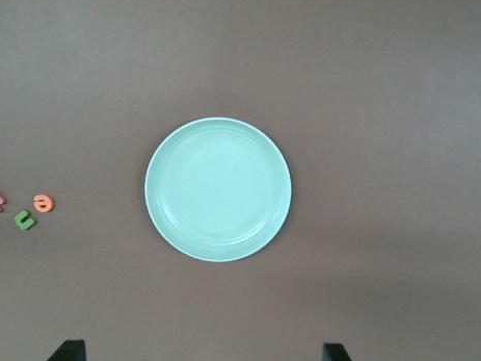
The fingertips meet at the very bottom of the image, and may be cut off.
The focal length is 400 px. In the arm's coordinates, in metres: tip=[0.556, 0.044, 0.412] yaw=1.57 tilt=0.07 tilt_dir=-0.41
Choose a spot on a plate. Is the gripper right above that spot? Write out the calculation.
Plate: pixel (218, 183)
Where the gripper would land: (232, 195)
Offset right in the image ≈ -0.018 m
Offset up in the image ≈ 0.016 m
Image right, in the arm's axes = (cos(yaw), sin(yaw)) = (cos(1.57), sin(1.57)) = (0.001, 1.000)
Image up, in the arm's axes = (-sin(yaw), cos(yaw)) = (-1.000, 0.001)
Move = offset right × image right + offset up × image up = -0.018 × (0.001, 1.000) + 0.016 × (-1.000, 0.001) = (-0.016, -0.018) m
Goal = tip + move = (0.556, 0.044) + (-0.016, -0.018) = (0.540, 0.026) m
Distance to move = √((-0.016)² + (-0.018)²) = 0.024 m
Lined up (within 0.02 m)? 0.024 ≥ 0.02, so no
